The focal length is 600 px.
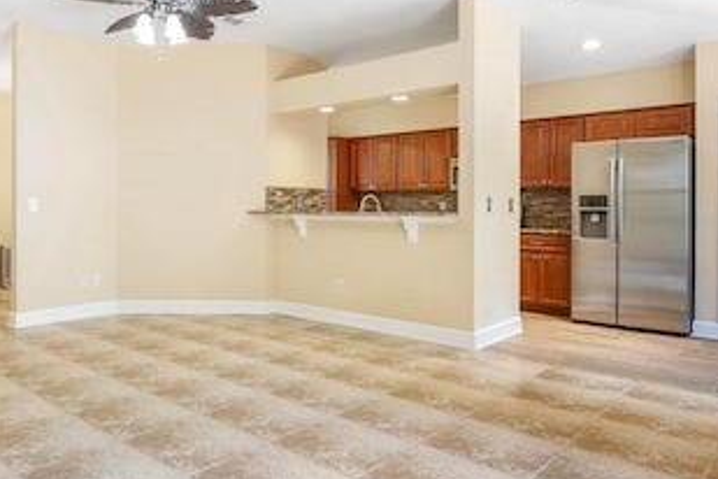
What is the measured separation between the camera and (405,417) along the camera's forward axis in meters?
3.52

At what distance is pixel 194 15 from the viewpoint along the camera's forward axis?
12.7 feet

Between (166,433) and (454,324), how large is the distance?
288 centimetres

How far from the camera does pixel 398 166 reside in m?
8.40

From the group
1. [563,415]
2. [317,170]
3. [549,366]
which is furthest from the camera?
[317,170]

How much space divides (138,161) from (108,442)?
4.01m

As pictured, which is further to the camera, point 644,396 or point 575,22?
point 575,22

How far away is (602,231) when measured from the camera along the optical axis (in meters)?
6.74

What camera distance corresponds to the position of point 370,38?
621 centimetres

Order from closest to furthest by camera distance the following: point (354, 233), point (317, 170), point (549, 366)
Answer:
point (549, 366) < point (354, 233) < point (317, 170)

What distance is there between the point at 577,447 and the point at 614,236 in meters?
3.77

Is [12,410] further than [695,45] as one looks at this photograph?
No

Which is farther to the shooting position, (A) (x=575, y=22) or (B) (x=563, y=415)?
(A) (x=575, y=22)

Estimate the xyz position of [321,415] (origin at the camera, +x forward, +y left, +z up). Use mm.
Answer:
(3471, 247, -982)

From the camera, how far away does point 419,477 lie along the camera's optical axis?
109 inches

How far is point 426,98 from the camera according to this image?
8004 millimetres

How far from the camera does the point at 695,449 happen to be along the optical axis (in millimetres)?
3378

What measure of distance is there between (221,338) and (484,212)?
2481mm

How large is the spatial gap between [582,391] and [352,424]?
1.70 metres

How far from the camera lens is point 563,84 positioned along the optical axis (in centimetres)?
764

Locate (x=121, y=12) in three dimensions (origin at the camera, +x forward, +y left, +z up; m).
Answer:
(5.01, 2.16, 2.06)

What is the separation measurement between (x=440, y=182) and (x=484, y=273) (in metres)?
2.94

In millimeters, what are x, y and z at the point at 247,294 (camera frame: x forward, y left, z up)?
(6442, 1261, -580)
